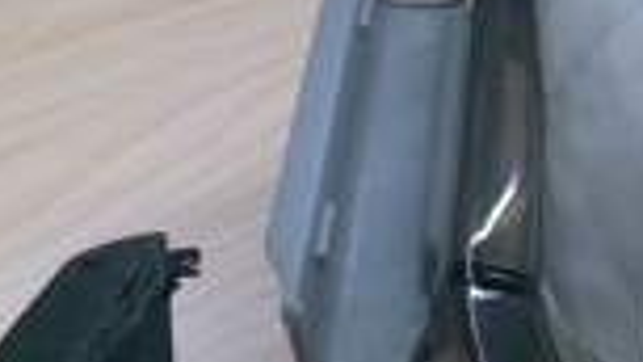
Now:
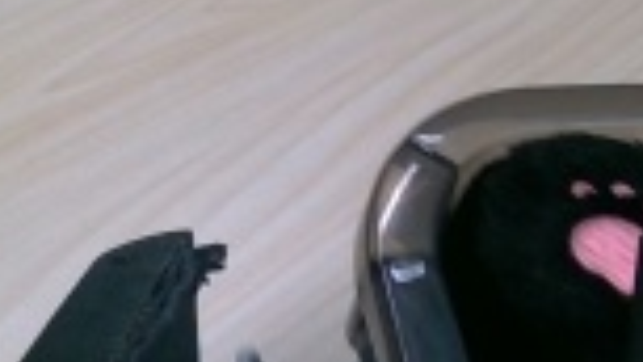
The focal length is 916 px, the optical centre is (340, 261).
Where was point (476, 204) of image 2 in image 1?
moved
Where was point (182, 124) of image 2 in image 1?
[311, 15]
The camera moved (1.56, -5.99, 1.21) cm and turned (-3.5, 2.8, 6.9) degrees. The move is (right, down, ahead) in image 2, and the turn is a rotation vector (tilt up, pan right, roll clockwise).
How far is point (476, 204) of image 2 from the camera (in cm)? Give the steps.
In image 1: it moved, so can't triangulate
Depth ~ 15.5 cm
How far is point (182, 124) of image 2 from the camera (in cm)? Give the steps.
In image 1: (311, 15)
Lens distortion: small
Corrected for the turn = (311, 15) rotated by (3.5, -2.8, -6.9) degrees = (232, -39)
Shift in y = -39 - 124 = -163 px
Pixels from centre = -39 - 261 = -300 px
Depth = (focal length * move down - pixels from centre * move ahead) / shift = (916 * (-5.99) - (-300) * 1.21) / (-163) = (-5486.84 - (-363)) / (-163) = -5123.84 / (-163) = 31.4 cm
